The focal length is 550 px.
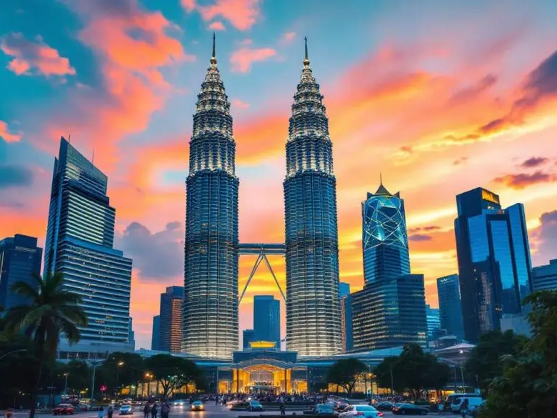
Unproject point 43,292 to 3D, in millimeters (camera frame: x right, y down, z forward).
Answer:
(-22217, 7883, 51002)

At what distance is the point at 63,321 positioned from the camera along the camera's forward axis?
50597 millimetres

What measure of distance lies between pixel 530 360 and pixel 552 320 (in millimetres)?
2178

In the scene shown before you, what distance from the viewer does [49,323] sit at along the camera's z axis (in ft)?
165

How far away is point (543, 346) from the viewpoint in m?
16.4

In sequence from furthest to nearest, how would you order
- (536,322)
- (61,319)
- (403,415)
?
1. (403,415)
2. (61,319)
3. (536,322)

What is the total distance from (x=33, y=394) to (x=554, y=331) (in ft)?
145

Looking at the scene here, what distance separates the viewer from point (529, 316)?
56.0 ft

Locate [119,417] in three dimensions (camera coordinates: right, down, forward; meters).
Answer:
(-21.90, 28.71, 74.89)

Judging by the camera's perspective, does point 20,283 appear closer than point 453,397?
Yes

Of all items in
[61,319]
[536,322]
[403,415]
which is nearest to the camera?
[536,322]

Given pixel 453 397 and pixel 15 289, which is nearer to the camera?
pixel 15 289

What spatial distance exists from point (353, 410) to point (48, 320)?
32.3m

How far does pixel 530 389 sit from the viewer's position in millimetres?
17264

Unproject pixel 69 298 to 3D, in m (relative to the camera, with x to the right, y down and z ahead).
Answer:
(-19.95, 8.52, 51.70)

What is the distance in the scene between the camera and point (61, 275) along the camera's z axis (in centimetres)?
5351

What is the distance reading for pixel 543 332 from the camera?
16091 mm

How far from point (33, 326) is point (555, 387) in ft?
154

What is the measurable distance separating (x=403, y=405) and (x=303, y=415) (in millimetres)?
18770

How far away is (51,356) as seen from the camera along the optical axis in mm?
54535

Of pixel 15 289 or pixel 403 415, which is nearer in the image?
pixel 15 289

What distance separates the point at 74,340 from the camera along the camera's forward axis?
2013 inches

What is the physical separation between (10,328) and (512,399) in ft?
143
